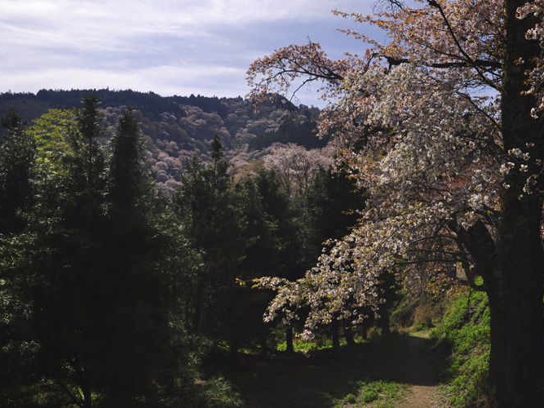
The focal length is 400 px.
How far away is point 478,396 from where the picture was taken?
311 inches

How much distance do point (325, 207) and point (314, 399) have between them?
9.03 meters

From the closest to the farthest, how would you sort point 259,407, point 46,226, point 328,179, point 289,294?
point 289,294 < point 46,226 < point 259,407 < point 328,179

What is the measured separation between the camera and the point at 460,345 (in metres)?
14.2

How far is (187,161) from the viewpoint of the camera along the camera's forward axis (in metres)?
16.5

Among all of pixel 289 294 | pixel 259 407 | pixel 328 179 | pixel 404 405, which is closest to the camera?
pixel 289 294

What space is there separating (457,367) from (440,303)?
13.7 metres

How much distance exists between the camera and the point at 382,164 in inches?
262

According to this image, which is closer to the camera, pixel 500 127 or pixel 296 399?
pixel 500 127

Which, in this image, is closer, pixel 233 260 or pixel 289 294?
pixel 289 294

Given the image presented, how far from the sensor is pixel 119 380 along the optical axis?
335 inches

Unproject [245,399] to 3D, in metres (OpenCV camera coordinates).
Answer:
(-0.96, 7.03, 14.28)

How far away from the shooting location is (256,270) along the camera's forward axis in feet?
61.3

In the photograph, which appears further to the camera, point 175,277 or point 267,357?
point 267,357

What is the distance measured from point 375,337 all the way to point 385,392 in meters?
10.7

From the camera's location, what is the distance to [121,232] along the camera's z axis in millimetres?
9101

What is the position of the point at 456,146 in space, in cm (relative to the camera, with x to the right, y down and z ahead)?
(286, -89, 608)

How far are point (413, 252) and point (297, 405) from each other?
7.99 m

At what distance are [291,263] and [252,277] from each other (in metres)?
3.94

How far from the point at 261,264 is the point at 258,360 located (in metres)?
4.91

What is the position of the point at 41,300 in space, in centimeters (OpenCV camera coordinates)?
(-480, 201, 836)

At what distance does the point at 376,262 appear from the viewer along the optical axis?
6371mm

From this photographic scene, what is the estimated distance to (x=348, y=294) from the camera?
6.95m
